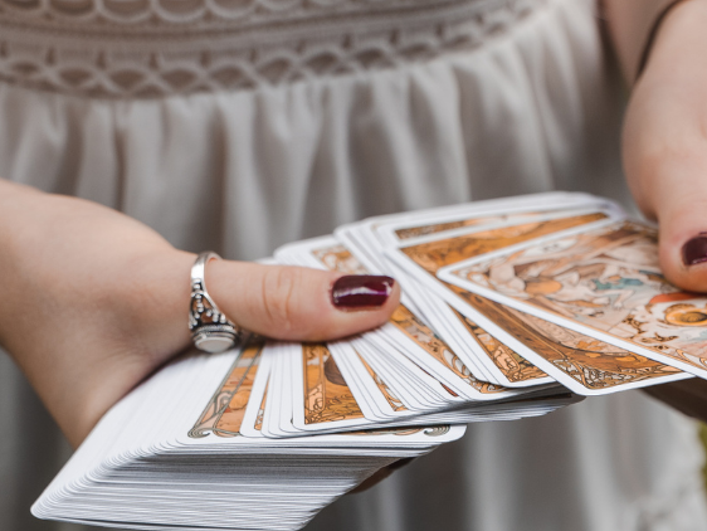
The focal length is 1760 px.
The silver ring near x=208, y=312 lies at roughly 16.8in from the camera.
Taking its longest dimension, the silver ring near x=208, y=312 measures about 0.9in.
Relative to the camera, the deck of tarot cards sits at a depth of 16.7in.
Between the tarot card held in hand near x=706, y=329 and the deck of tarot cards near x=462, y=359, the distance is 2.4in.
